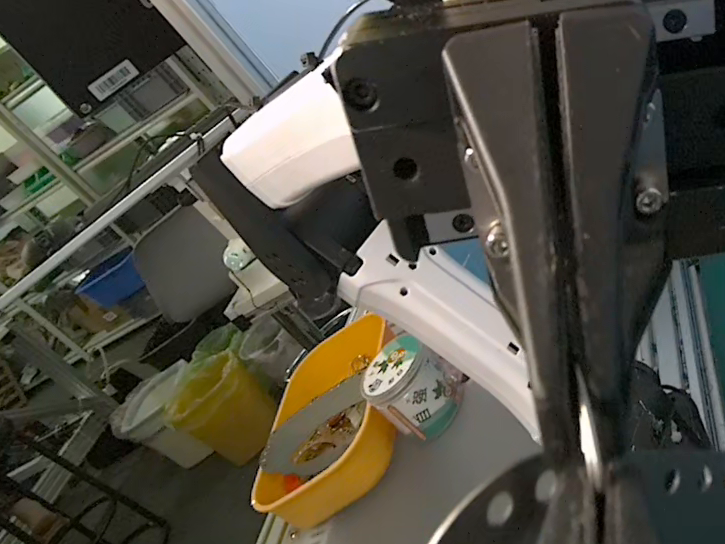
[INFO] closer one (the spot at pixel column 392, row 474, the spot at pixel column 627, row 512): spot at pixel column 627, row 512
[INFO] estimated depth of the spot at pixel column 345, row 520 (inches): 34.2
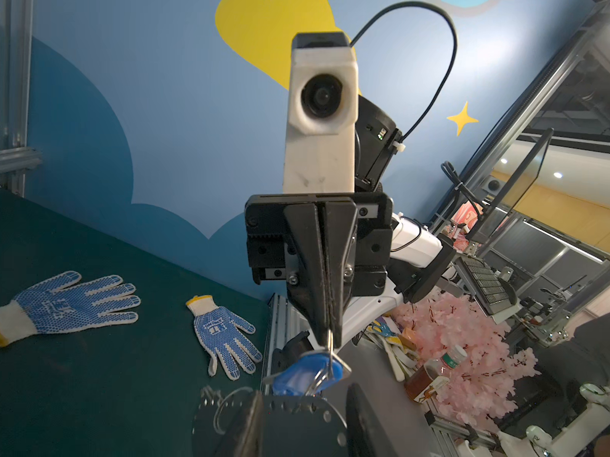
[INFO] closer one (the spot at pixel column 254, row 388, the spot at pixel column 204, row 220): spot at pixel column 254, row 388
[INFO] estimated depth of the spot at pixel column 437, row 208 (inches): 28.3
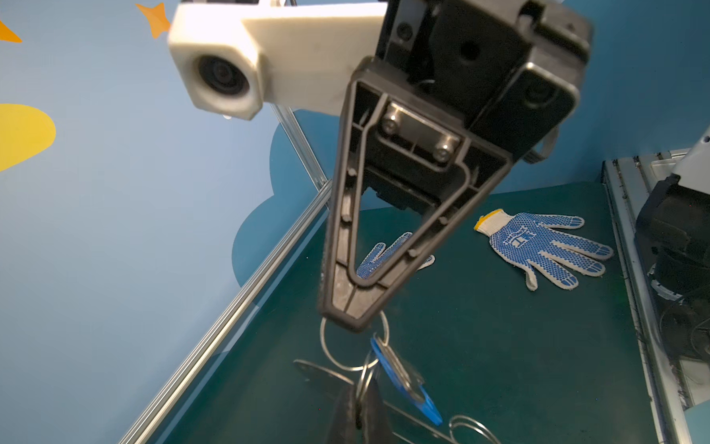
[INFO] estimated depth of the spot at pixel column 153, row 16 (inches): 22.0
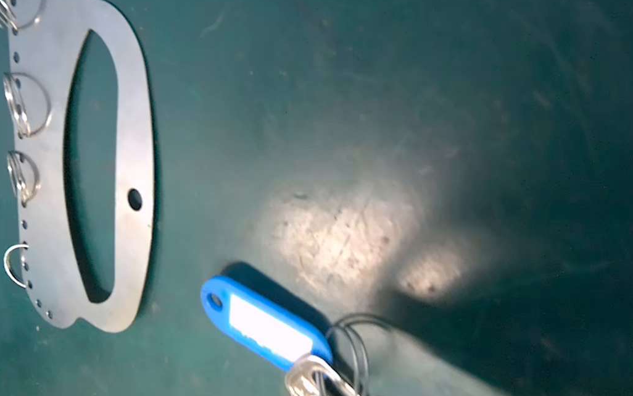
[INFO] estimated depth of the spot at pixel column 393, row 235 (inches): 4.2
